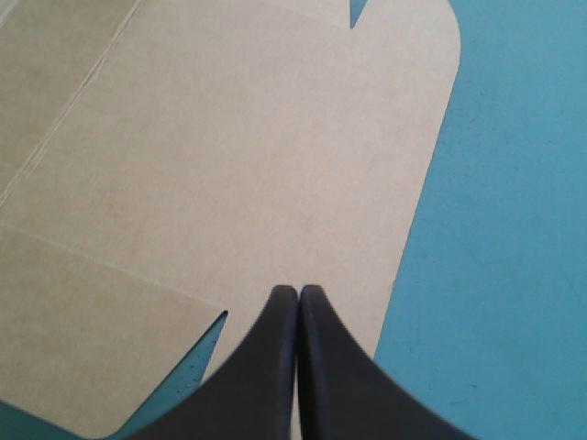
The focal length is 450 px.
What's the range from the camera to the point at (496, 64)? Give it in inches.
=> Looks like 16.9 inches.
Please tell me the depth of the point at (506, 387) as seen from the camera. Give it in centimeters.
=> 29.1 centimeters, roughly.
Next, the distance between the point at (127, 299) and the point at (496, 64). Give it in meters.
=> They're about 0.380 meters apart.
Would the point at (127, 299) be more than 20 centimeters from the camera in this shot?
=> Yes.
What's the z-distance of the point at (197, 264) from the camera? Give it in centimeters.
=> The camera is 31.2 centimeters from the point at (197, 264).
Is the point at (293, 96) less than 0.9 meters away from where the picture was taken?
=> Yes.
